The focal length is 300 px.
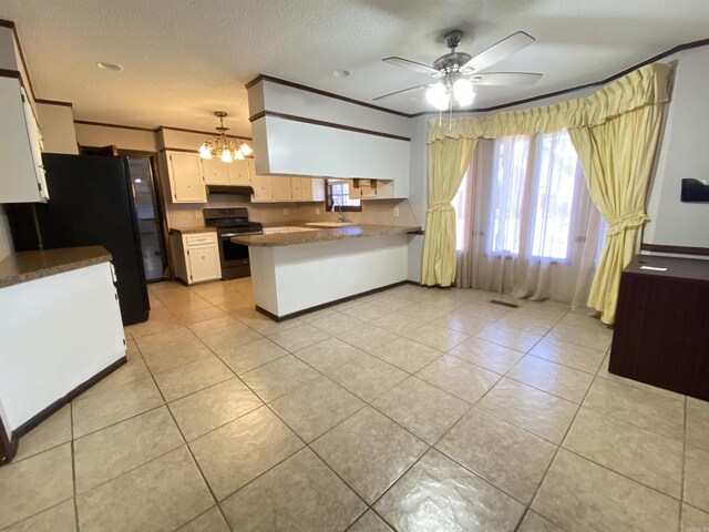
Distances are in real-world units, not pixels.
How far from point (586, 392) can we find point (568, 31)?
8.38 feet

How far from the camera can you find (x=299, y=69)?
109 inches

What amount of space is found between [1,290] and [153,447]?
1182mm

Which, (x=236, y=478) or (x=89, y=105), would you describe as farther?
(x=89, y=105)

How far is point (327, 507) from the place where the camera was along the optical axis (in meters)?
1.33

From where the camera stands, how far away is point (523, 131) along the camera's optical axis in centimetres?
360

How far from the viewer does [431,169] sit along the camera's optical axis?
13.9 feet

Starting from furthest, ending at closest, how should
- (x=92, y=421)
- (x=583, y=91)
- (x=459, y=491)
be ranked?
(x=583, y=91) > (x=92, y=421) > (x=459, y=491)

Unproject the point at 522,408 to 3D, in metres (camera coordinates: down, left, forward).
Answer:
(0.90, -1.06, 1.93)

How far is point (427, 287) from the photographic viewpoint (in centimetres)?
459

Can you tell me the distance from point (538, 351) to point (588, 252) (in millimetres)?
1523

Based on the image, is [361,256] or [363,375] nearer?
[363,375]

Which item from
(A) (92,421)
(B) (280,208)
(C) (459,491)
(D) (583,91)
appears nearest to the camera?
(C) (459,491)

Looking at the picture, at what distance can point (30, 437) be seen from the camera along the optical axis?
177cm

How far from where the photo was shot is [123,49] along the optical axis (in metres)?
2.33

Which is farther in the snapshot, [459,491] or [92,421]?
[92,421]

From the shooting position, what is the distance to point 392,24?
82.4 inches

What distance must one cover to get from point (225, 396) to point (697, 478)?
8.48 ft

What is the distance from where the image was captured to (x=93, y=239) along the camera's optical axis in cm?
308

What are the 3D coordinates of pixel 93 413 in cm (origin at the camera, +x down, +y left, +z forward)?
(95, 168, 196)

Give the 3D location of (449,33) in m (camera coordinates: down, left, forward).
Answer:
(-1.67, -0.68, 2.20)

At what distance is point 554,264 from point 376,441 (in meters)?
3.25

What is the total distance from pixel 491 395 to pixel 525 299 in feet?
7.58
